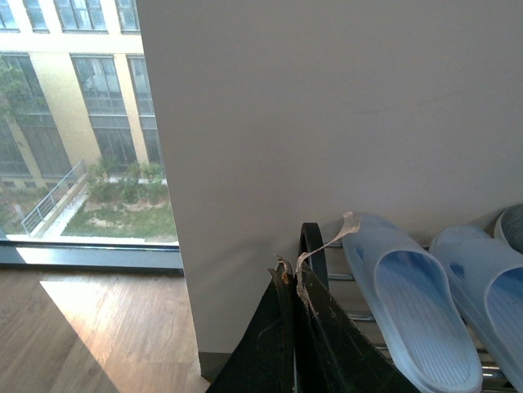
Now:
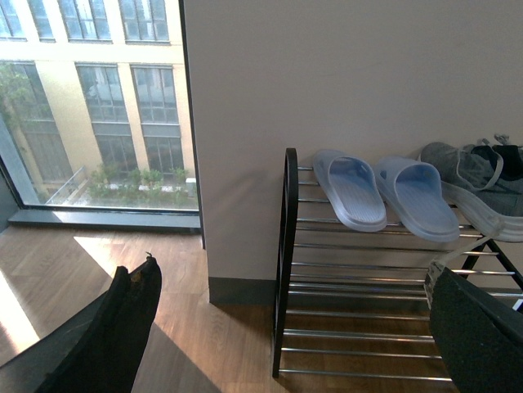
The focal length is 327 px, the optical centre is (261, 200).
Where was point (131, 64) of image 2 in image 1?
[127, 55]
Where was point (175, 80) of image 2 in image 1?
hidden
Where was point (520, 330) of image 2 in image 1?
on the gripper
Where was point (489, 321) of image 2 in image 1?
on the gripper
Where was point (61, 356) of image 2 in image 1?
on the gripper
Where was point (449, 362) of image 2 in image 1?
on the gripper
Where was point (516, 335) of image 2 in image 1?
on the gripper
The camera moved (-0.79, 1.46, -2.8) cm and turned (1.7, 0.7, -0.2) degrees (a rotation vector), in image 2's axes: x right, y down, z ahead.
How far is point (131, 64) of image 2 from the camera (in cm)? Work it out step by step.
Same point in image 1: (127, 55)
Lens distortion: small
With the camera's turn undone = (127, 55) rotated by (-1.7, -0.7, 0.2) degrees = (125, 65)
Parallax in x = 125 - 131 = -6 px, too small to triangulate
Estimated depth: about 102.7 cm
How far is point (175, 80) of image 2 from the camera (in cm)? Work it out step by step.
Same point in image 1: hidden, so can't triangulate
Estimated depth: about 104.9 cm
